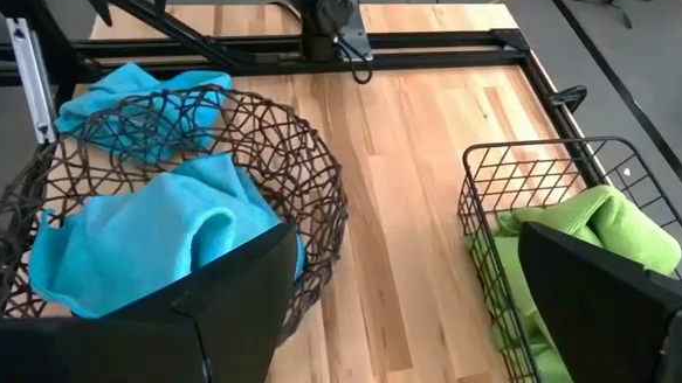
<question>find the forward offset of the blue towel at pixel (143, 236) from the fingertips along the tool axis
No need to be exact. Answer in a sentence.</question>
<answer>The axial distance from the jaws to the blue towel at pixel (143, 236) is 17 cm.</answer>
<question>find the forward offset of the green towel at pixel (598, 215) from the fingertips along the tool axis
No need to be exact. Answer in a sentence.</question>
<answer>The axial distance from the jaws to the green towel at pixel (598, 215) is 20 cm.</answer>
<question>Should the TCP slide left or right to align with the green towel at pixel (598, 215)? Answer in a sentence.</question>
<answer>For alignment with the green towel at pixel (598, 215), the direction of travel is right.</answer>
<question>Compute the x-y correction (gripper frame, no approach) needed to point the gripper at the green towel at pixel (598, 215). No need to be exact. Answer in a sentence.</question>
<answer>The alignment correction needed for the green towel at pixel (598, 215) in the end effector's frame is 18 cm to the right and 9 cm down.</answer>
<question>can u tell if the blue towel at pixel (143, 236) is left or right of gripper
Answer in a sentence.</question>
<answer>The side of the gripper that the blue towel at pixel (143, 236) is on is the left.</answer>
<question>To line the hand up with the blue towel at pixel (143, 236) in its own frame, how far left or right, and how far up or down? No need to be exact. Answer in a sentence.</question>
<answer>The alignment correction needed for the blue towel at pixel (143, 236) in the tool frame is 20 cm to the left and 10 cm down.</answer>
